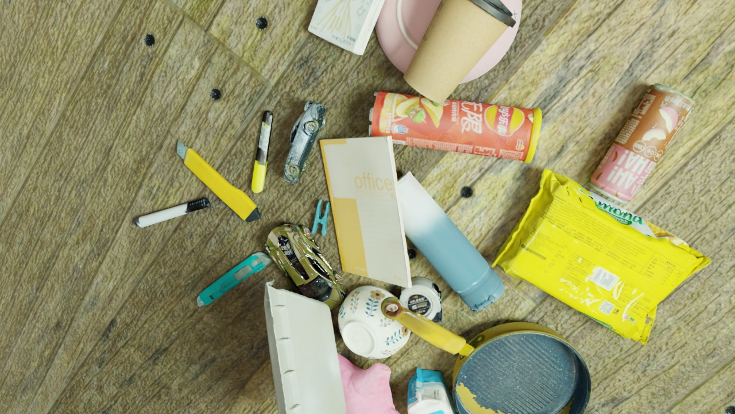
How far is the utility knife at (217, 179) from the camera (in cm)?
80.7
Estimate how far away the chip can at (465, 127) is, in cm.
69.7
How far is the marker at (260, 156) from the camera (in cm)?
78.4
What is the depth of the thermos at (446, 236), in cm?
74.2
